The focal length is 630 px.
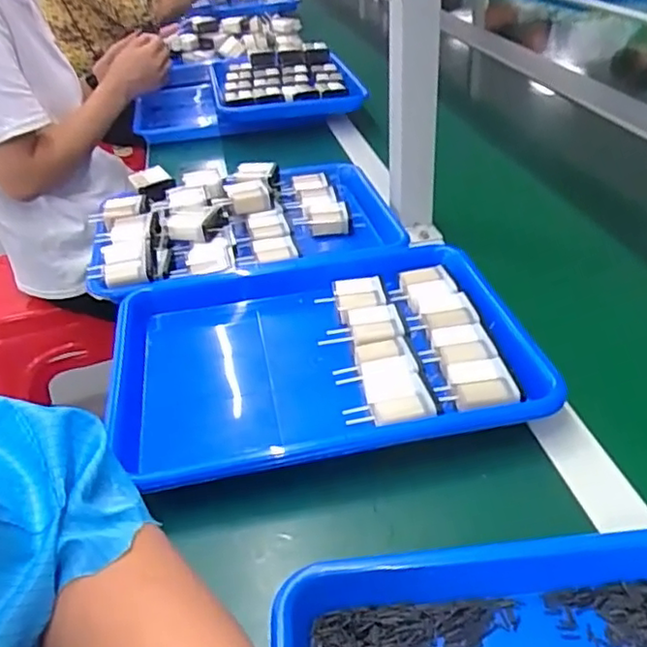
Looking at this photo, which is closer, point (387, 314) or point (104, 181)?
point (387, 314)

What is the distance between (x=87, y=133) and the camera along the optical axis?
3.312 feet

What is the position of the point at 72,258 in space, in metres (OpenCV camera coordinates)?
(-0.425, -0.111, 1.074)

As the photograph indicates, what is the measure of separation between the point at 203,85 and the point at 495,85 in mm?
1123

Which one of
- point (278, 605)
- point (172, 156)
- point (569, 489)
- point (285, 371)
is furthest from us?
point (172, 156)

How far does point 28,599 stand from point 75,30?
1.87 m

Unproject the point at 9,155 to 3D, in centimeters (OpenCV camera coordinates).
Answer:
(-46.9, -25.1, 94.7)

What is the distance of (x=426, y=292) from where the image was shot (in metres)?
0.58

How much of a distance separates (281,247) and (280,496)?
12.32 inches

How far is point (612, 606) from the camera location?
350 millimetres

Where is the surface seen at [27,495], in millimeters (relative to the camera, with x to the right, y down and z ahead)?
(-143, 83, 307)

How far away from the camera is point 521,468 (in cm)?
44.9

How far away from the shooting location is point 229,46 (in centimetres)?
132.3

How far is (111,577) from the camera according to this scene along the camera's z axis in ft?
0.93

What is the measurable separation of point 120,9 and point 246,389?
62.19 inches

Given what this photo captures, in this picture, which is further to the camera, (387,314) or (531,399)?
(387,314)

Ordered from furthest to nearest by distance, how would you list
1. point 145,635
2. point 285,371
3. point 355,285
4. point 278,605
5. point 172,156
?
1. point 172,156
2. point 355,285
3. point 285,371
4. point 278,605
5. point 145,635

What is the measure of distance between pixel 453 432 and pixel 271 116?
0.72 metres

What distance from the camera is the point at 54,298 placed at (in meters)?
1.12

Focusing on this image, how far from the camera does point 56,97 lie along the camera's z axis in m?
1.10

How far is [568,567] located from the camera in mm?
358

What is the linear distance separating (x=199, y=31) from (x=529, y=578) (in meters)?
1.36

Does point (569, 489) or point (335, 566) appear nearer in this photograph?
point (335, 566)
